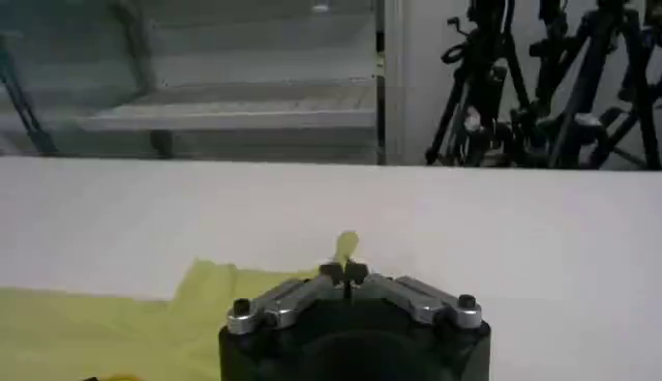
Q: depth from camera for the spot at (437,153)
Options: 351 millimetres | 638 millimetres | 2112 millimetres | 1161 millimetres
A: 1161 millimetres
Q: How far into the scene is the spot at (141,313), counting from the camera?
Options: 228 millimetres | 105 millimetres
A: 228 millimetres
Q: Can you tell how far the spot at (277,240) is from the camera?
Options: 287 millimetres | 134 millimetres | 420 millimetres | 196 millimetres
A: 287 millimetres
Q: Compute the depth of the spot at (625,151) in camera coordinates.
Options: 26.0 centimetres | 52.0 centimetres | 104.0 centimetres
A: 104.0 centimetres
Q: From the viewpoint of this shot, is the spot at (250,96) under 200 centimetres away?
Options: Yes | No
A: Yes
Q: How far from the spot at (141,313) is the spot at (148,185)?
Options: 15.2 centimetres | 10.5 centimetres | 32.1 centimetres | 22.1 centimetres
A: 22.1 centimetres
